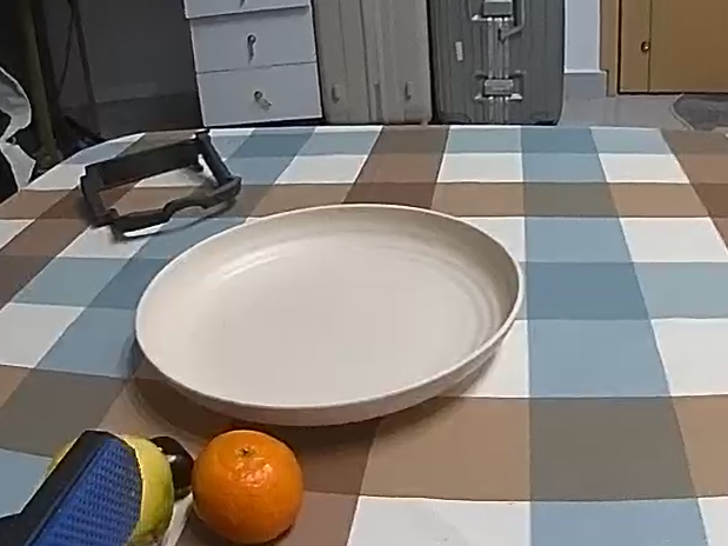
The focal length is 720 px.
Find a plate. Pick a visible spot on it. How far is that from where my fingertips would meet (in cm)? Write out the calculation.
Where the fingertips would meet: at (444, 443), depth ~ 12.9 cm
Plate: at (329, 314), depth ~ 39.9 cm
Ahead = object depth - fingertip depth = 39.9 - 12.9 = 27.0 cm
Right of the fingertips ~ -6.1 cm
Down from the fingertips ~ 0.2 cm
Distance = sqrt(ahead**2 + right**2 + down**2) = sqrt(27.0**2 + (-6.1)**2 + 0.2**2) = 27.7 cm
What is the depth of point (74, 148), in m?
2.327
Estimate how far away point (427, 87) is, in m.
2.254
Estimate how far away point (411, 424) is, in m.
0.318
